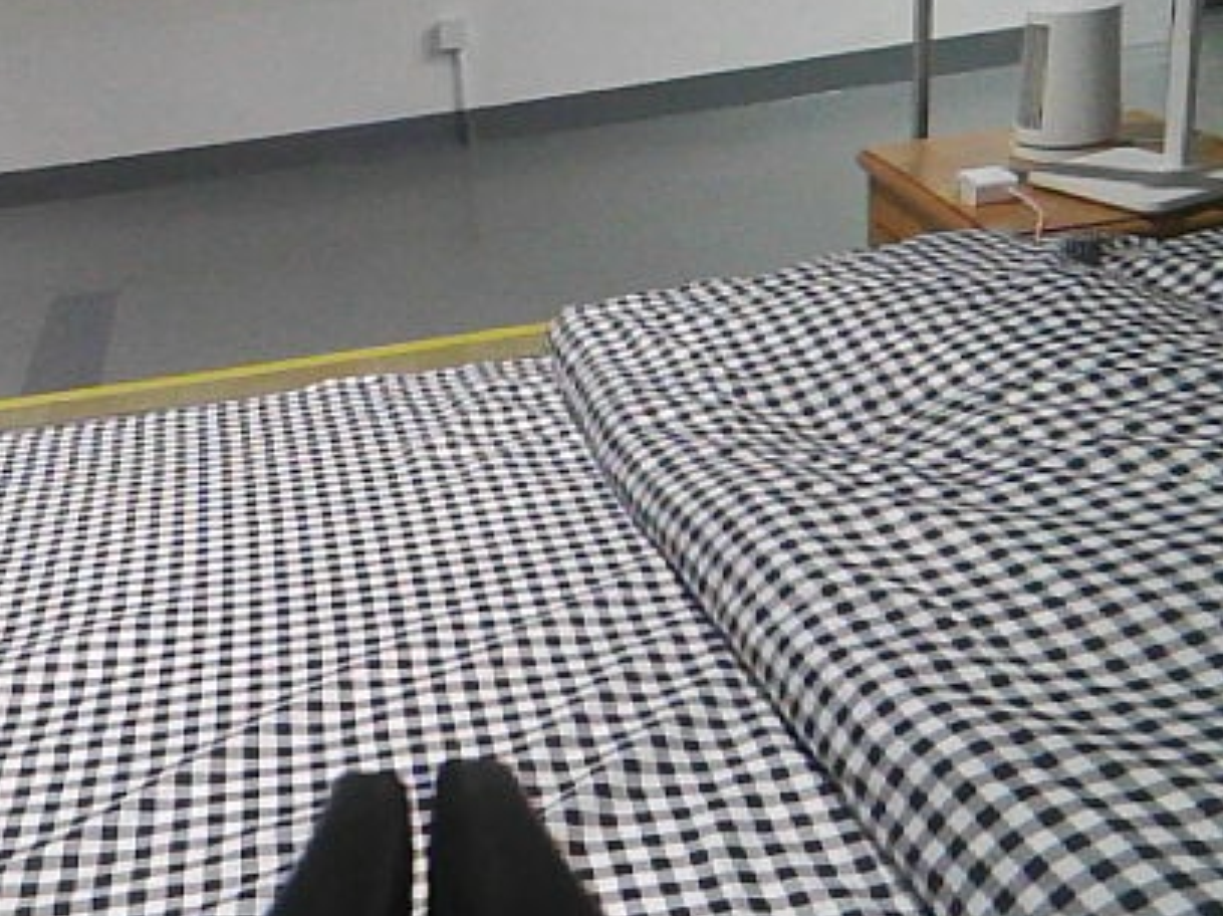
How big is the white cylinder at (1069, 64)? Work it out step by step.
True span ≈ 18.0 cm
Edge pixels: (1067, 150), (1071, 2)
Apparent span = √((1071 − 1067)² + (150 − 2)²) = 148 px
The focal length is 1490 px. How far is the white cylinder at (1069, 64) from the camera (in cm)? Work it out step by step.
Depth = focal length × true span ÷ apparent span = 1490 × 18.0 ÷ 148 = 181.2 cm
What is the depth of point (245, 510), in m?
1.269
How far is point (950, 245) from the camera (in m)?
1.415
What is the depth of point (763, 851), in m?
0.801
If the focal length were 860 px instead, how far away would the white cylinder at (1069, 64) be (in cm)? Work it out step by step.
Depth = focal length × true span ÷ apparent span = 860 × 18.0 ÷ 148 = 104.6 cm
